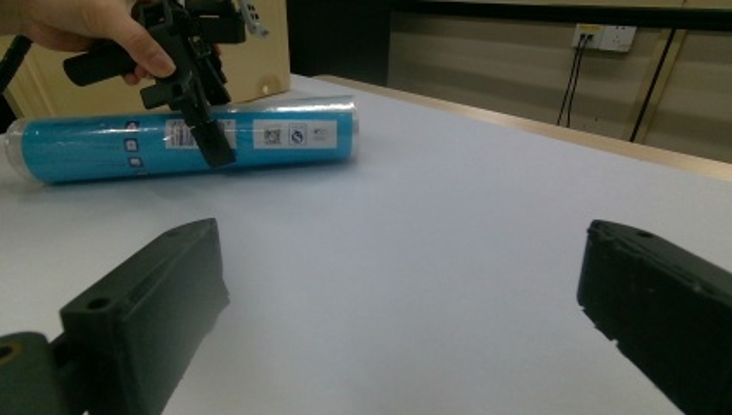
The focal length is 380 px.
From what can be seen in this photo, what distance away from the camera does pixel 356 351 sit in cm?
18.9

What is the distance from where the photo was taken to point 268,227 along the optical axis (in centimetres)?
28.2

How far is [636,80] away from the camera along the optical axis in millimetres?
1196

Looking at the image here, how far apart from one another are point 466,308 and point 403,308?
1.40 inches

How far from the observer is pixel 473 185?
32.6 centimetres

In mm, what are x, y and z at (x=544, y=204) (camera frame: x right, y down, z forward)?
(142, -2, 297)

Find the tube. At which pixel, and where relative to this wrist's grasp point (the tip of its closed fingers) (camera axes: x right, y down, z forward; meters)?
[95,149], offset (-0.244, -0.057, 0.213)

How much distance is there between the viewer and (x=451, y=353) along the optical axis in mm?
186

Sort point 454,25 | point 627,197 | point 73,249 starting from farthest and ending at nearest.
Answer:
point 454,25 → point 627,197 → point 73,249

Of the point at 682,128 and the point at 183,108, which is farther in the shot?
the point at 682,128

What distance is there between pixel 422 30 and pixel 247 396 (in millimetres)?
1678

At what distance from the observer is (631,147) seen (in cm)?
42.8

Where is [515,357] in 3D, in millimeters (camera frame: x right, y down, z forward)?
(74, 74, 183)

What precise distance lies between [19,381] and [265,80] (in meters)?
0.555

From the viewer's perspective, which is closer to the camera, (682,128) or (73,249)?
(73,249)

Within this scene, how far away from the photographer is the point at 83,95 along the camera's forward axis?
0.388 metres

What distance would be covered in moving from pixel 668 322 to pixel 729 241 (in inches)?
10.22

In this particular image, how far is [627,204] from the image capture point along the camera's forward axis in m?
0.292
